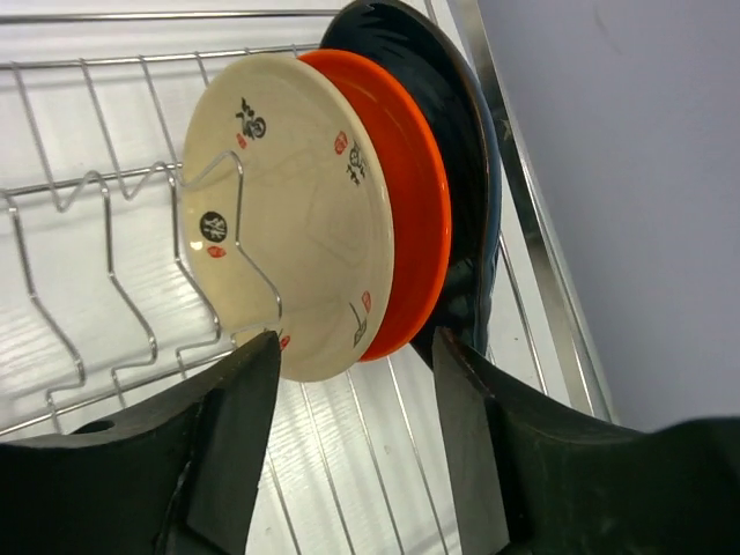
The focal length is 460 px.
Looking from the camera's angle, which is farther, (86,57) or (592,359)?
(592,359)

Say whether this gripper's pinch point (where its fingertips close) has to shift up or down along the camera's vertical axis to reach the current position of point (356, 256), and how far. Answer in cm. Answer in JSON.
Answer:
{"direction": "up", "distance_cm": 3.0}

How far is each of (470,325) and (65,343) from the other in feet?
0.685

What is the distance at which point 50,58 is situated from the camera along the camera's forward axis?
25.0 centimetres

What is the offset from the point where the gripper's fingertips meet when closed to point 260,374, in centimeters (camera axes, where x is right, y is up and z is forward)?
(-2.4, -0.6, -2.8)

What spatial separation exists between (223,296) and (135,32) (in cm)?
16.8

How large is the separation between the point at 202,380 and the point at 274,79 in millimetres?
148

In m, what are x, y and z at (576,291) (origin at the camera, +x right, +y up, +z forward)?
(0.198, -0.011, 0.441)

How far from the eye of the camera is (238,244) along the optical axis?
0.246 meters

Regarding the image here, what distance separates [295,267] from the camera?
223 millimetres

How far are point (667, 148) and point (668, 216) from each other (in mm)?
52

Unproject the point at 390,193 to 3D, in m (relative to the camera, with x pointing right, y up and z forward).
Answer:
(0.007, 0.035, 0.186)

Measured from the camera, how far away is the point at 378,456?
0.315 m

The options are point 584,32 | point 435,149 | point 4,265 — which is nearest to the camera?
point 435,149

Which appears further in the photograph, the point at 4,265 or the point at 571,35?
the point at 571,35

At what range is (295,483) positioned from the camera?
0.288 meters

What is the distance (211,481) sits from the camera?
0.283ft

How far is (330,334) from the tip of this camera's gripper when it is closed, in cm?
6.5

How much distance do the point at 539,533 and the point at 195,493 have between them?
0.056 meters

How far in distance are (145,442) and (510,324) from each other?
0.347 metres

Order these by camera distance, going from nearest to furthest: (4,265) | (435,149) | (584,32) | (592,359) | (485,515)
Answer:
1. (485,515)
2. (435,149)
3. (4,265)
4. (584,32)
5. (592,359)

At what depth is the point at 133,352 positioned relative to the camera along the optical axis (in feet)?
0.834

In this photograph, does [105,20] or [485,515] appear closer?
[485,515]

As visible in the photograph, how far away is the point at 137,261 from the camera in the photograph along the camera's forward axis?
0.260 meters

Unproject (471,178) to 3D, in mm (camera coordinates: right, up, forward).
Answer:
(39, 40, 181)

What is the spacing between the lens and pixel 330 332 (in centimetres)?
21.2

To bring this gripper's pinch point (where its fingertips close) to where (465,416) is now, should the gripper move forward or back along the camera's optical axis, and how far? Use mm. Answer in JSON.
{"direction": "back", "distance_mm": 48}
